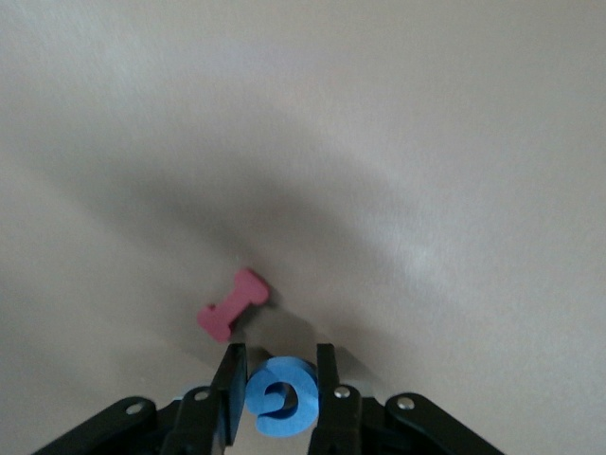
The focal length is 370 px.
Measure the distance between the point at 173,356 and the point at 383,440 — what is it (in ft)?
0.327

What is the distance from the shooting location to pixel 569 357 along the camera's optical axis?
15.6 cm

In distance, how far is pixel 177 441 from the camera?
0.088 metres

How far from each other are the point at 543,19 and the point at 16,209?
9.40 inches

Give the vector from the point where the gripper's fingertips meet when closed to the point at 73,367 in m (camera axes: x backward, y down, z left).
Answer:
(0.000, 0.003, 0.094)

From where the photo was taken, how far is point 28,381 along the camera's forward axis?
165 mm

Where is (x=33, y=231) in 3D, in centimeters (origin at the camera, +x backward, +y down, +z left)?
(-16.1, 0.1, 12.1)

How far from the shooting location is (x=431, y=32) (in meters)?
0.151

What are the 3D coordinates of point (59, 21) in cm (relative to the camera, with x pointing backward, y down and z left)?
(-15.6, -8.9, 10.6)

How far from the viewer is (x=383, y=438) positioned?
0.342ft

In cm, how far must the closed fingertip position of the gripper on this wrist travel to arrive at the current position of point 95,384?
8.5

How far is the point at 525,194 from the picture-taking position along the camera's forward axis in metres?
0.153

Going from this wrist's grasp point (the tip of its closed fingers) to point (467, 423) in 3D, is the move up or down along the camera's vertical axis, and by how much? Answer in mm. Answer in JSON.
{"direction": "down", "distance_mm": 26}

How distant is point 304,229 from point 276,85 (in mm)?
62

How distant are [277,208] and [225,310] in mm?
49

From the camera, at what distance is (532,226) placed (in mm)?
154

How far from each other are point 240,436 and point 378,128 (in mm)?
148

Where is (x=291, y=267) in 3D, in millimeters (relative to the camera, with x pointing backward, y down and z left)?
(-159, 17, 6)

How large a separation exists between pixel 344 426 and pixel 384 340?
0.070 meters

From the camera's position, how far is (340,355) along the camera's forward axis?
0.160 metres

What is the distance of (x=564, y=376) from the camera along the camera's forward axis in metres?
0.157

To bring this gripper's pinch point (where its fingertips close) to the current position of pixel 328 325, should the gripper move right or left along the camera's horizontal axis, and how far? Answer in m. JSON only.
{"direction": "right", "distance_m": 0.021}
